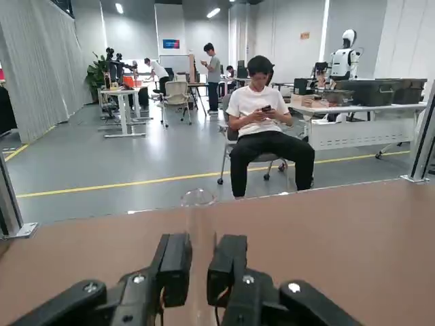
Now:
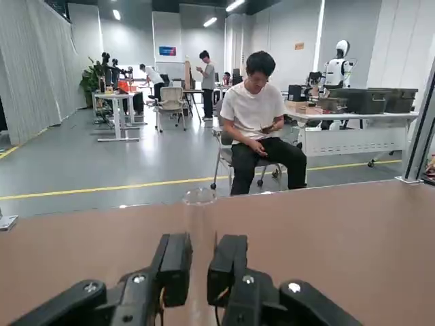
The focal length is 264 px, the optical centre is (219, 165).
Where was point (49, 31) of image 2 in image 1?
[53, 28]
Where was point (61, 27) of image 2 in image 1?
[65, 23]
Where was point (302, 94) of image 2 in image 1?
[308, 87]
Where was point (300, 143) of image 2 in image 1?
[306, 137]
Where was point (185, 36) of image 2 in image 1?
[188, 28]
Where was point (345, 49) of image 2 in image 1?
[352, 39]
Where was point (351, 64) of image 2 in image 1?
[357, 53]
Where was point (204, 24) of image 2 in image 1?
[208, 16]
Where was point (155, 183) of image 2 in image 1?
[163, 178]
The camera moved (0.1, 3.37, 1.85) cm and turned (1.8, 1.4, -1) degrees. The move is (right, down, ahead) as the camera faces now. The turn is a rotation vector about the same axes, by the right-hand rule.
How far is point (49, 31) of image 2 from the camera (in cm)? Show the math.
Match in image 1: (53, 28)
Lens distortion: small
Corrected for the turn = (53, 28) rotated by (-1.8, -1.4, 1) degrees = (49, 33)
Shift in y = 33 - 31 = 2 px, too small to triangulate
Depth by eye: about 508.1 cm
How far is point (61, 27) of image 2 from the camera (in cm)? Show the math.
Match in image 1: (65, 23)
Lens distortion: small
Corrected for the turn = (65, 23) rotated by (-1.8, -1.4, 1) degrees = (61, 29)
Shift in y = 29 - 27 = 2 px, too small to triangulate
Depth by eye: about 564.3 cm
